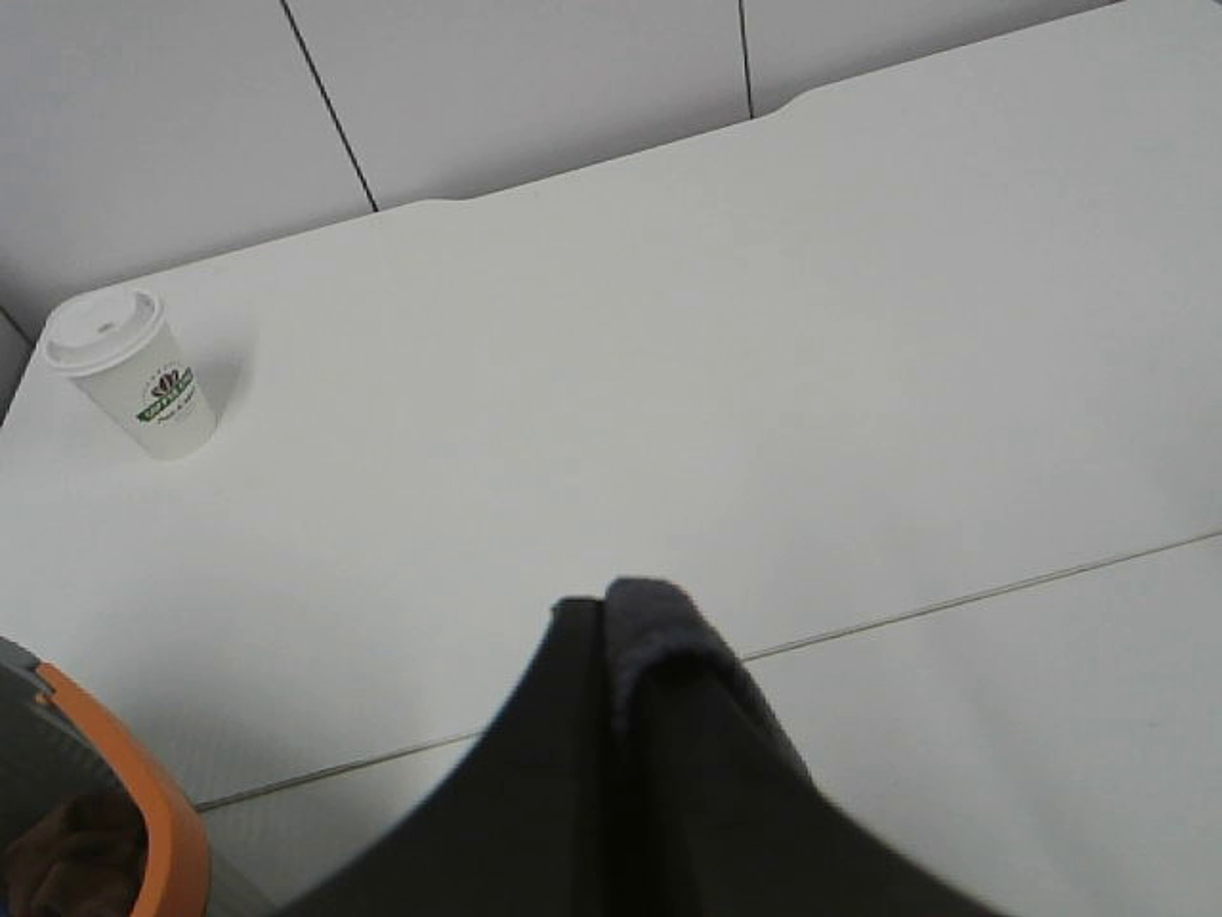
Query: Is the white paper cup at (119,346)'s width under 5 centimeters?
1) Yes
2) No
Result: 2
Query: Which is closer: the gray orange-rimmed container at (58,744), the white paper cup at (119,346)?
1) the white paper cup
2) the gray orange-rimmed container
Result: 2
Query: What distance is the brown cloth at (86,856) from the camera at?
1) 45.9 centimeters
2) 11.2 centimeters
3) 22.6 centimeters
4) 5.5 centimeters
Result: 1
